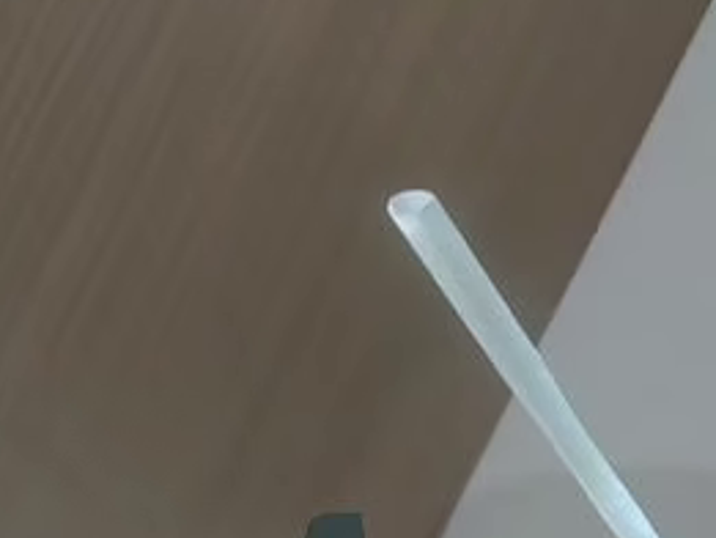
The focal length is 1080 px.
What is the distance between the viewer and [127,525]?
22.60 inches

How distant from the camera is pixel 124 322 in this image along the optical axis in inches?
20.28

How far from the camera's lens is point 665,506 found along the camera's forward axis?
0.746m

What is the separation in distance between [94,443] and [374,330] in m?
0.190

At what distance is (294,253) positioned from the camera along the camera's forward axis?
1.897 ft

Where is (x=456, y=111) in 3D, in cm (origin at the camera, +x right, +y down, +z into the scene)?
(5.8, -9.0, 62.4)

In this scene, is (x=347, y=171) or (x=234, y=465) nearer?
(x=347, y=171)

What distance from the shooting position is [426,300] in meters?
0.684

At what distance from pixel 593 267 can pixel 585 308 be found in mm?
32

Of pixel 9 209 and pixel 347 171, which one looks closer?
pixel 9 209

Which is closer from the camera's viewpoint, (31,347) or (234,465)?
(31,347)

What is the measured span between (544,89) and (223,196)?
0.811 ft

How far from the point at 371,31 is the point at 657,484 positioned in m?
0.403

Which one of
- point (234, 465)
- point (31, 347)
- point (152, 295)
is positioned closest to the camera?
point (31, 347)

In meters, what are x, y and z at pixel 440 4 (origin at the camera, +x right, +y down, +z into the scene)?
(0.044, -0.138, 0.572)

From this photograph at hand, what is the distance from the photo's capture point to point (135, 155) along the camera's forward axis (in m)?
0.478

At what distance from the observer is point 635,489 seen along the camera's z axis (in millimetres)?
760

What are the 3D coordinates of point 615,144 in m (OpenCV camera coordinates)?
(0.188, -0.091, 0.776)

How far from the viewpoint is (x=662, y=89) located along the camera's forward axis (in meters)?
0.790

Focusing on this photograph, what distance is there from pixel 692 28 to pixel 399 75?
321mm

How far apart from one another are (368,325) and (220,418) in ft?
0.361

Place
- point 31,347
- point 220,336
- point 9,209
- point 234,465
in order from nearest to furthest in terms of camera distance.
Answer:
point 9,209 < point 31,347 < point 220,336 < point 234,465

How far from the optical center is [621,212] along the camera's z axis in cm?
79.8
